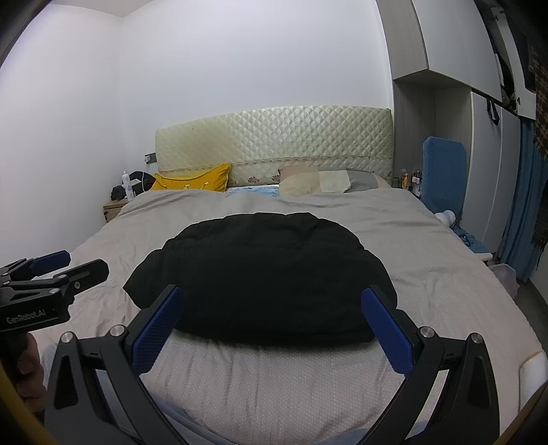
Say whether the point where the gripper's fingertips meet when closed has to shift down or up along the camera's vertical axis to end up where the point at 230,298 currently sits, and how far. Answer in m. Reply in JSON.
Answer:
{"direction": "down", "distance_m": 0.094}

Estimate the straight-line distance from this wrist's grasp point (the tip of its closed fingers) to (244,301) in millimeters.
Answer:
248

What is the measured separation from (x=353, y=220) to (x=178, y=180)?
121.2cm

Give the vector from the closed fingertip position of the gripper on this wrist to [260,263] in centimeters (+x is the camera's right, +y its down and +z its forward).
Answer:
(-2.4, 3.3, 25.0)

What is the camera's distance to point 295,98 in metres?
1.237

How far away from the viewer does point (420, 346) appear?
0.189 ft

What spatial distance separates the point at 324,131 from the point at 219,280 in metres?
1.204

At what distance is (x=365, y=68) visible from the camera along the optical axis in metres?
1.066

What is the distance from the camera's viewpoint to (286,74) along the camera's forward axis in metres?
1.168

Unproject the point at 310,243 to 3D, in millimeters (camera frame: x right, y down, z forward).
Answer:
(83, 41, 456)

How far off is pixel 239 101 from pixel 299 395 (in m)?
1.564

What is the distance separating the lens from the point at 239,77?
120.5cm

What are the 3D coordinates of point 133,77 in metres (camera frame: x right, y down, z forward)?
(-1.245, -1.319, 1.210)

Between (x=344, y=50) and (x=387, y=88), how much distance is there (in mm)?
410

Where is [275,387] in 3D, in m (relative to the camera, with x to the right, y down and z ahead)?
(0.005, 0.280, 0.283)

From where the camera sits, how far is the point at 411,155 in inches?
48.18

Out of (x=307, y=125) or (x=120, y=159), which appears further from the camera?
(x=120, y=159)

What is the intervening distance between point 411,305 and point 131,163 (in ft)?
7.157

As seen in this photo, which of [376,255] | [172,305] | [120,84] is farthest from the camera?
[120,84]

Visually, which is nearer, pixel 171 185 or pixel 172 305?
pixel 172 305

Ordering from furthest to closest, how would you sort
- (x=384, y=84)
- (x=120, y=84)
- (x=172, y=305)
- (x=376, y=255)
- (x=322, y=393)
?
(x=120, y=84) → (x=384, y=84) → (x=376, y=255) → (x=322, y=393) → (x=172, y=305)

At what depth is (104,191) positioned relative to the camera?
52.79 inches

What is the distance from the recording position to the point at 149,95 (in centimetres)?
129.6

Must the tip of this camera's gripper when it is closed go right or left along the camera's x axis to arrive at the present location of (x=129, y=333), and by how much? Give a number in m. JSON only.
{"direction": "left", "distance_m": 0.061}

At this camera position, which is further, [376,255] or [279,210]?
[279,210]

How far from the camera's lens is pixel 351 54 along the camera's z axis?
1031 millimetres

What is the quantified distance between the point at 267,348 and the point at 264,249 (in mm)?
202
